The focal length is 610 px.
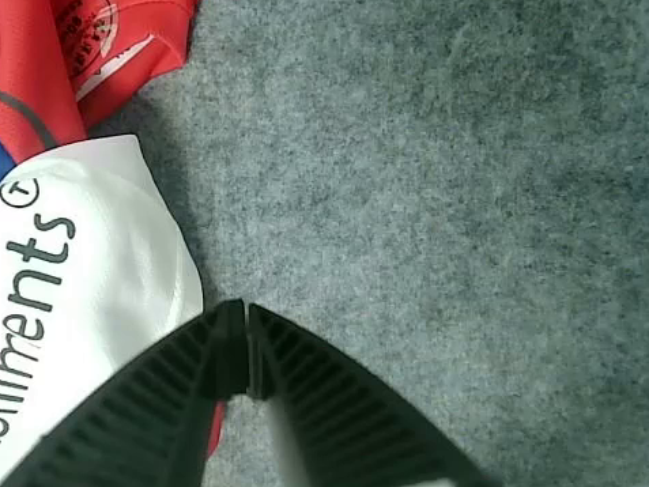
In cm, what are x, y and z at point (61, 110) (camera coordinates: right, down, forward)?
(-8.5, -4.3, 19.2)

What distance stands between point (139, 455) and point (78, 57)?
16.2 centimetres

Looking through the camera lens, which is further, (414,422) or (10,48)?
(10,48)

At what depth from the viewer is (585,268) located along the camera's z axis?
0.245 meters

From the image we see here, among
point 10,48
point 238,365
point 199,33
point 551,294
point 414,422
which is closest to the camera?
point 414,422

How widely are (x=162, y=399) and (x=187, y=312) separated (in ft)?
0.416

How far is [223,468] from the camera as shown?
10.39 inches

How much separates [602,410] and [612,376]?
0.015 meters

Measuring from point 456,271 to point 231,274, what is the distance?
0.290ft

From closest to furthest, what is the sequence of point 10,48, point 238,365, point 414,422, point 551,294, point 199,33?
point 414,422 < point 238,365 < point 10,48 < point 199,33 < point 551,294

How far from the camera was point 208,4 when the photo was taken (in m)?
0.221

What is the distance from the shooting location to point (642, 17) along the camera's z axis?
0.224 m

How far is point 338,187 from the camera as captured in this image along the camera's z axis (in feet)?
0.779

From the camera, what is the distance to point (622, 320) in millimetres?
249

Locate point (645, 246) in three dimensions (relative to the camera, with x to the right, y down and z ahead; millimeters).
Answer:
(121, 1, 243)

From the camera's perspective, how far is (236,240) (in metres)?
0.242

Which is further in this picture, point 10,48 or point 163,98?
point 163,98

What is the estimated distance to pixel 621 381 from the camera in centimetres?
25.5

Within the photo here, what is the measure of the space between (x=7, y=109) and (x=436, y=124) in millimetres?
148

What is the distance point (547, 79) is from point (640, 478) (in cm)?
16.5

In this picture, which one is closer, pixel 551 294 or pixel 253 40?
pixel 253 40

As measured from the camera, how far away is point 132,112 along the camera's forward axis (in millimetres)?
231

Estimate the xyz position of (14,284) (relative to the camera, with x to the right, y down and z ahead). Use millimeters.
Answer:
(-94, 13, 182)
